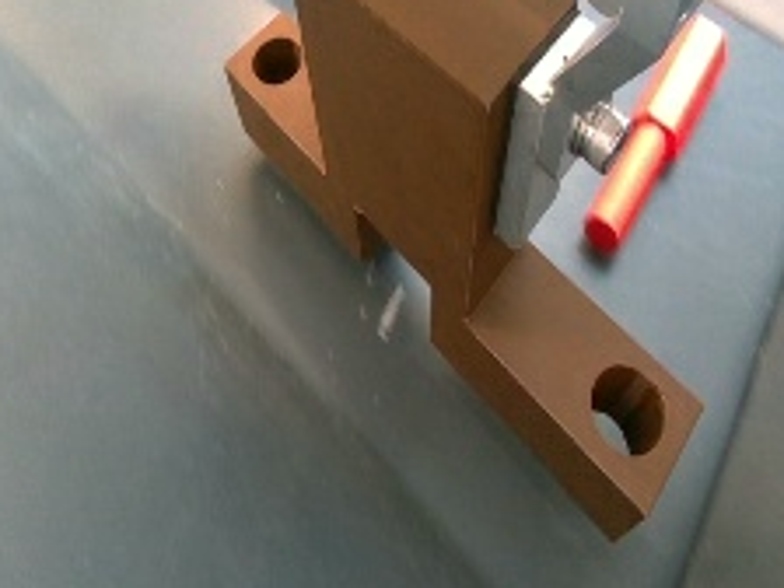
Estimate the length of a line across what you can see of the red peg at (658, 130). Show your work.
True size ≈ 10.1 cm
Edge pixels: (599, 249), (713, 21)
Apparent size = sqrt((713 - 599)^2 + (249 - 21)^2) = 255 px
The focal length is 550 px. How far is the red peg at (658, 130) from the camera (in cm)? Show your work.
Depth = focal length * true size / apparent size = 550 * 10.1 / 255 = 21.8 cm
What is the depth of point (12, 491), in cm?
11.6
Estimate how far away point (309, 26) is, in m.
0.138
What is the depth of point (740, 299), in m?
0.214
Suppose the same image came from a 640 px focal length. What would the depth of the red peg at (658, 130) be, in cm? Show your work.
Depth = focal length * true size / apparent size = 640 * 10.1 / 255 = 25.3 cm
